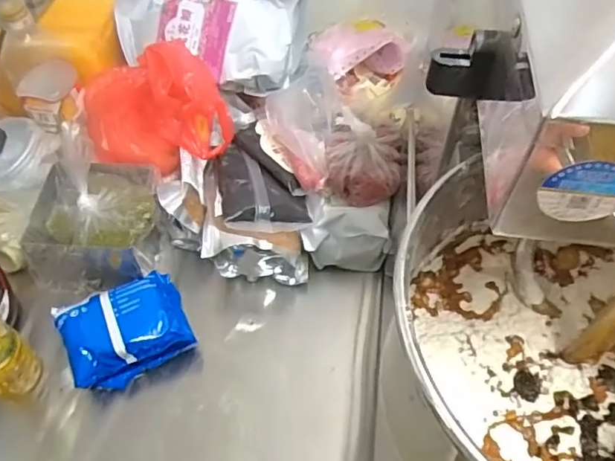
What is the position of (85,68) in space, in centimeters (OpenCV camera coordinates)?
(-29.6, -21.6, 71.7)

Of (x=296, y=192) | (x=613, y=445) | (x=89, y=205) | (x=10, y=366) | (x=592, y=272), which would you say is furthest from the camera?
(x=296, y=192)

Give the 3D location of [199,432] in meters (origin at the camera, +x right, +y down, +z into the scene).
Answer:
(-0.118, 0.220, 0.591)

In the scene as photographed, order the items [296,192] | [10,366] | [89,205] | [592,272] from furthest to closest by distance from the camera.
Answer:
1. [296,192]
2. [89,205]
3. [10,366]
4. [592,272]

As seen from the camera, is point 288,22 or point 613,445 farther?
point 288,22

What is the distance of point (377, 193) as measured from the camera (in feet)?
2.21

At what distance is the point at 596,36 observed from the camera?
0.718ft

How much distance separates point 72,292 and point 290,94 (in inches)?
14.95

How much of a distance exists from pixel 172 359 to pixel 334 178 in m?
0.29

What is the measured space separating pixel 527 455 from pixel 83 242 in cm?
49.4

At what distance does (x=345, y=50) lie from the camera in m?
0.77

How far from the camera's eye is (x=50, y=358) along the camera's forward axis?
70.6 cm

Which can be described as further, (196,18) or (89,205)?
(196,18)

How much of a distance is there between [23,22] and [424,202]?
1.662ft

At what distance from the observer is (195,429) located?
0.59 meters

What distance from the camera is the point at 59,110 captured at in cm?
68.3

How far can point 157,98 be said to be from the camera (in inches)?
24.68

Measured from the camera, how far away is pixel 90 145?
0.62 metres

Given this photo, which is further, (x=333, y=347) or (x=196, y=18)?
(x=196, y=18)

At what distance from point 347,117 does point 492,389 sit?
40.4cm

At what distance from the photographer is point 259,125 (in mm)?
747

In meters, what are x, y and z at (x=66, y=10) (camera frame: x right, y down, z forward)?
(-0.332, -0.303, 0.741)

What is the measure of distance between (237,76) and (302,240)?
0.24 m
